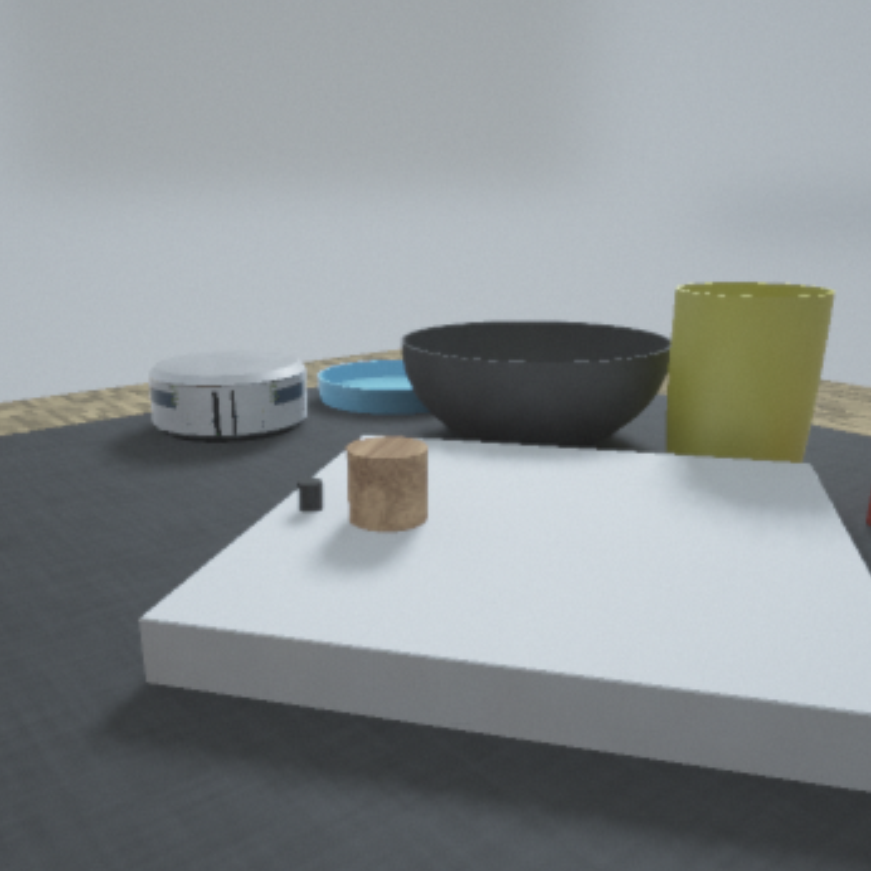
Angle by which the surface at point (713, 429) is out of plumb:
3 degrees
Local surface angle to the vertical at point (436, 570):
90 degrees
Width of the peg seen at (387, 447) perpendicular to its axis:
2.7 cm
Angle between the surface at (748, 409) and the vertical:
2 degrees
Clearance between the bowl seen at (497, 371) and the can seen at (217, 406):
5.7 cm
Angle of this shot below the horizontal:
15 degrees
